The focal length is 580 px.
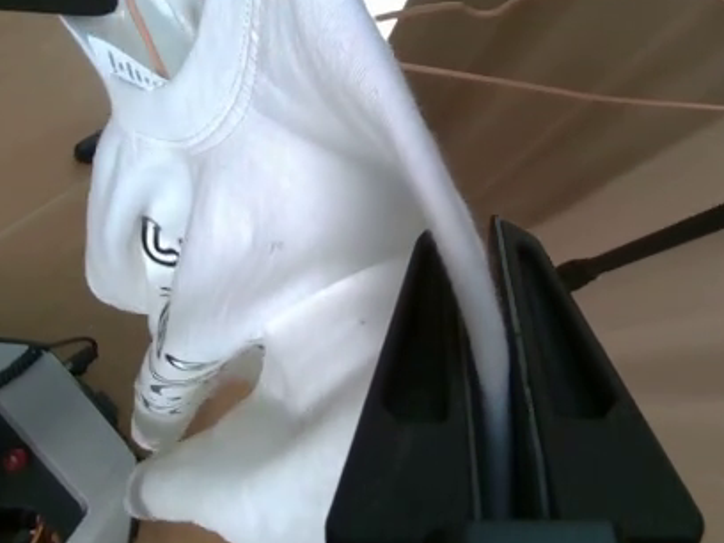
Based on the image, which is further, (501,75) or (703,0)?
(501,75)

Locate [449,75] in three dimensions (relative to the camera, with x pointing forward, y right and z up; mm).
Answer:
(891, 140, 311)

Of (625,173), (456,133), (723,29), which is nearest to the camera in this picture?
(723,29)

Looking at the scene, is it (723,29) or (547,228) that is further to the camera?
(547,228)

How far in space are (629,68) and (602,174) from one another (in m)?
0.16

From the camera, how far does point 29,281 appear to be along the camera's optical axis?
3.931 ft

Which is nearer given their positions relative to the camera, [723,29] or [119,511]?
[723,29]

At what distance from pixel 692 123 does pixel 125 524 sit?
3.183ft

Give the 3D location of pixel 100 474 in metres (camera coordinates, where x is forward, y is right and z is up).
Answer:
(0.911, -0.388, -0.304)

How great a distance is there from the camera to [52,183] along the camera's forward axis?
124.6 cm

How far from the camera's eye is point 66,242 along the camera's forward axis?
1.23m

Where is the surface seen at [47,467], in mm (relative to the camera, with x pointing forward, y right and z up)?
(891, -453, -285)

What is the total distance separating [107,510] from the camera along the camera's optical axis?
0.91 meters

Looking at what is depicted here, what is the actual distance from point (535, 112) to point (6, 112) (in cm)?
107.1

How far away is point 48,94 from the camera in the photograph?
127.9cm

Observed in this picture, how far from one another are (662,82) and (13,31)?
1300mm

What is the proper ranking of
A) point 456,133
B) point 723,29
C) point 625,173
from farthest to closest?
point 456,133 → point 625,173 → point 723,29

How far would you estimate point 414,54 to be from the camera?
3.160ft

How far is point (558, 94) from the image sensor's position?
29.51 inches

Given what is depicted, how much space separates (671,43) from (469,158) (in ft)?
1.55

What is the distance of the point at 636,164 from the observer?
693mm

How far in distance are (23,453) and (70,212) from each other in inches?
21.11

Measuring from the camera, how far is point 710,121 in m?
0.57
